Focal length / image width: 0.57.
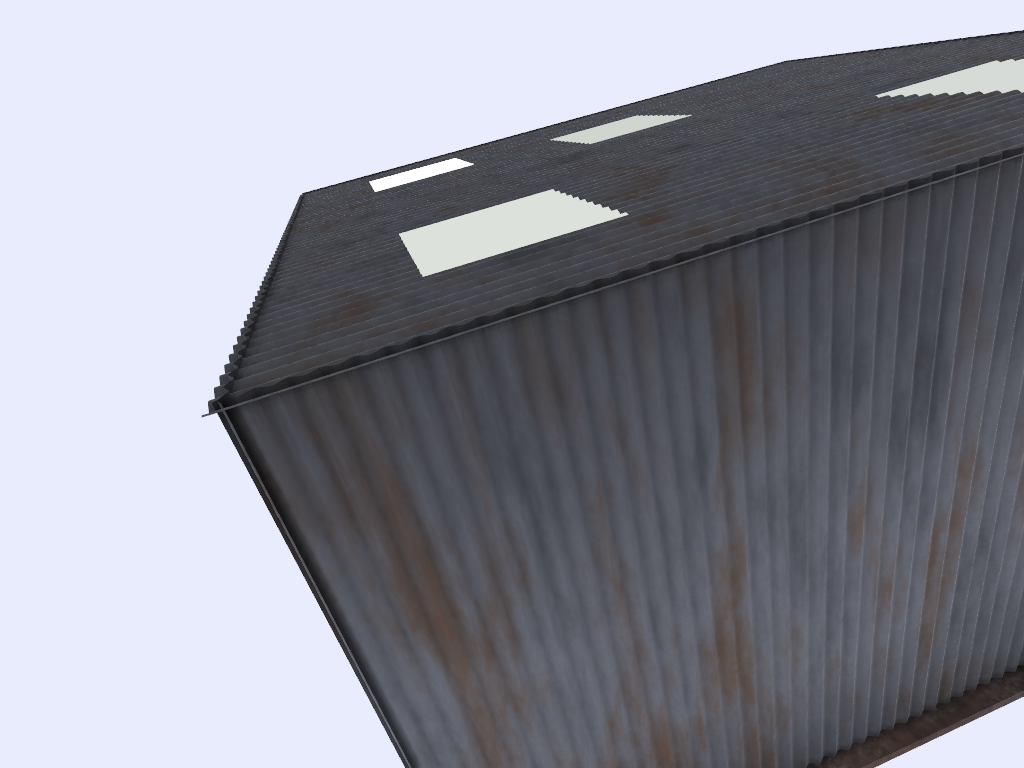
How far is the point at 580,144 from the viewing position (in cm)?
383.1

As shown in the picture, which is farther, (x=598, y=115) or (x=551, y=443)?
(x=598, y=115)

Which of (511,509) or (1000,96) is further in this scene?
(1000,96)

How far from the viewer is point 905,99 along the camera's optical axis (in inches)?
106.15

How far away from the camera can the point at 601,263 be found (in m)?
1.625

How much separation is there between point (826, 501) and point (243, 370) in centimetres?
184.0

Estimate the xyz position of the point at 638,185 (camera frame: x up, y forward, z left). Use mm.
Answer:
(789, 2367, -503)

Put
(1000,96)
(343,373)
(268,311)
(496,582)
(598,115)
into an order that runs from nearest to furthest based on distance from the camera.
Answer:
(343,373) → (496,582) → (268,311) → (1000,96) → (598,115)

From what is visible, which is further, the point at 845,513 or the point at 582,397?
the point at 845,513

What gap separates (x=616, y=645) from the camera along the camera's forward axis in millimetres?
2008

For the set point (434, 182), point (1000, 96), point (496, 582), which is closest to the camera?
point (496, 582)

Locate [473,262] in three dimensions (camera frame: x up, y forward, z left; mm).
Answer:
(392, 1922, 124)

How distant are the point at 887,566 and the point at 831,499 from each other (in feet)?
1.600

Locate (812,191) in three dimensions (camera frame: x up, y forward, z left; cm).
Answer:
(56.0, 173.4, -87.5)

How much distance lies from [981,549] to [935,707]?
0.929m

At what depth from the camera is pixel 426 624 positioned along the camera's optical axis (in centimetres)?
174.7

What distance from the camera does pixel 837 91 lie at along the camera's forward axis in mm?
3337

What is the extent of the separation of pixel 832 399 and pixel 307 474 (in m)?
1.536

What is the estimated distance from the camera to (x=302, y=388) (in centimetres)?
136.0

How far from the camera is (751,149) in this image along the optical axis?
98.76 inches

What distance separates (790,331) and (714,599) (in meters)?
0.969

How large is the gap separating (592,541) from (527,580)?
0.745 feet

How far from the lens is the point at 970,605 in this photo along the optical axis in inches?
98.19
